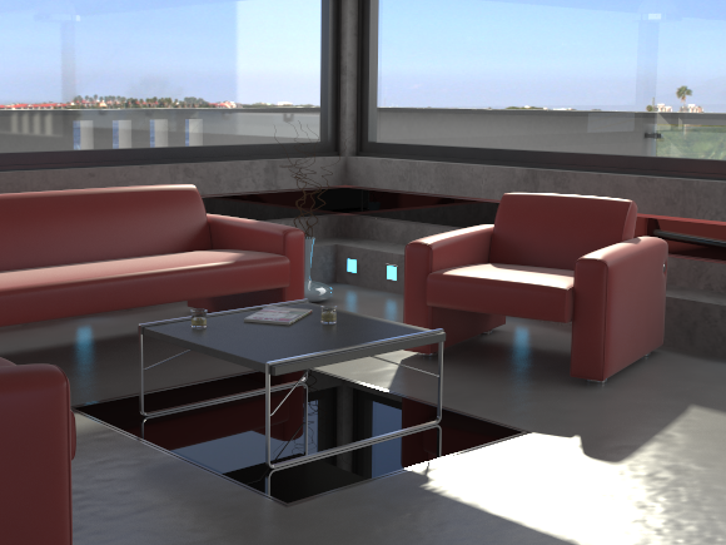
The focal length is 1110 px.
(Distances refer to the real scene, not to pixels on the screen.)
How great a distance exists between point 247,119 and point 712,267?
363cm

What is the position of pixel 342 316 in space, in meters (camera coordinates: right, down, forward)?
(-0.10, 0.21, 5.35)

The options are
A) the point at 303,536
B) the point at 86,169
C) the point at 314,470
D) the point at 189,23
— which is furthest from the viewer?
the point at 189,23

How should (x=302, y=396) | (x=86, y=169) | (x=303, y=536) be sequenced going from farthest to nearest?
(x=86, y=169), (x=302, y=396), (x=303, y=536)

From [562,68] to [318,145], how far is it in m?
2.20

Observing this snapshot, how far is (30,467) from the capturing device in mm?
3197

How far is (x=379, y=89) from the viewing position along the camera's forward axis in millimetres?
9065

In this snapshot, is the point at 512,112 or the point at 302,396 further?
the point at 512,112

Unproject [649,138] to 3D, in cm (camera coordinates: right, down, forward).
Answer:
(185, -87, 736)

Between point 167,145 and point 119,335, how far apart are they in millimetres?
1878

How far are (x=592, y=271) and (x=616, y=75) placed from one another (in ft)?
7.41

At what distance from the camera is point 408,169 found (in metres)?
8.67

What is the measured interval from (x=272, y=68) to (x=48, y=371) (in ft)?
19.0

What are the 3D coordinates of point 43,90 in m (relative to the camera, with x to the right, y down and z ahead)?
(-2.17, -1.23, 7.35)

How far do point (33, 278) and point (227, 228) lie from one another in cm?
169

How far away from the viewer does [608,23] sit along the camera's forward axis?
748 cm

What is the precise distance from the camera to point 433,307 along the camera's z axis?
6.25 m

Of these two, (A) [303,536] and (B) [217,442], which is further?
(B) [217,442]

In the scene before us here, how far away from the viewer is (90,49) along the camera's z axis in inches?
298

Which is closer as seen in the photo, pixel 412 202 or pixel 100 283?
pixel 100 283

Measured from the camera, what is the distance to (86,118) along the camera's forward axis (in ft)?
25.0

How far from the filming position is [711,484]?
14.5ft

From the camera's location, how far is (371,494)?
4.20 metres
